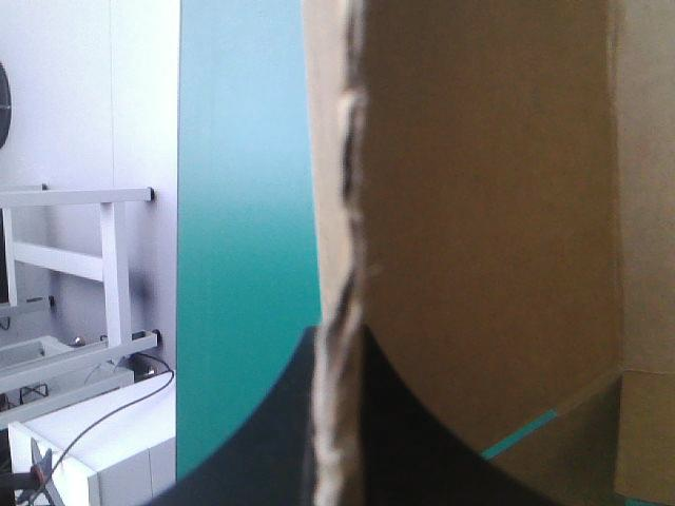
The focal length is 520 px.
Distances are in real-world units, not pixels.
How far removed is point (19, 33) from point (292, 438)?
3.166 m

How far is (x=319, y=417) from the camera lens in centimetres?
8.1

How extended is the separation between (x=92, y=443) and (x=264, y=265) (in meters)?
1.565

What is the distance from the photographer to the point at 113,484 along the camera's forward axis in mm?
1548

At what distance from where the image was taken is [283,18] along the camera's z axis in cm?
38.8

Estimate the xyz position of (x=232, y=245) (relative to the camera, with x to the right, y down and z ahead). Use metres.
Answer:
(-0.086, 0.016, 0.448)

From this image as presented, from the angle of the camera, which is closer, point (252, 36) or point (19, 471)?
point (252, 36)

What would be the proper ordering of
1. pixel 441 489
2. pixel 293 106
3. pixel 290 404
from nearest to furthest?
pixel 441 489 → pixel 290 404 → pixel 293 106

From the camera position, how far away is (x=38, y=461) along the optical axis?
1721 mm

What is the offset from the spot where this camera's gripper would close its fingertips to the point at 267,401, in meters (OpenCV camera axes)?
(-0.012, -0.003, -0.036)

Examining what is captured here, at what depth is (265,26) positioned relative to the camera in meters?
0.399

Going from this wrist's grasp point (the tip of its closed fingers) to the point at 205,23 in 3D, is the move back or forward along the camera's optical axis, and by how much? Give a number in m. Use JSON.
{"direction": "forward", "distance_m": 0.324}

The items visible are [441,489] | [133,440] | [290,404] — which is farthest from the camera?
[133,440]

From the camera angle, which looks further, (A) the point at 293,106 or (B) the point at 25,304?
(B) the point at 25,304

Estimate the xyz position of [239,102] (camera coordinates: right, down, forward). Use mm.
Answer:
(-76, -101, 425)

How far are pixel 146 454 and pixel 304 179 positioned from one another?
153.2cm

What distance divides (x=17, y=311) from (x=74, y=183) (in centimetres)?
102.1

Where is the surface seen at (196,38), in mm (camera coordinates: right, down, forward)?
(-117, -163, 452)

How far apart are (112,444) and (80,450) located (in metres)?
0.091

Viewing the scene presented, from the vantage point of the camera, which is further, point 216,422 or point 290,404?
point 216,422

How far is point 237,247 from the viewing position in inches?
17.51

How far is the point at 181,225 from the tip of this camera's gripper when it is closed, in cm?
39.9

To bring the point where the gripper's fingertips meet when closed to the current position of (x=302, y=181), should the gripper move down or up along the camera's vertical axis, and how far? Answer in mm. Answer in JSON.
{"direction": "up", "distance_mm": 66}

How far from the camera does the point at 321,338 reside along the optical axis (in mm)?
107

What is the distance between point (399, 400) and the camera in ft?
0.276

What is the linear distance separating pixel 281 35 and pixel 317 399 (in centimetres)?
35.1

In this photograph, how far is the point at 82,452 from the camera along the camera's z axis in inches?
63.45
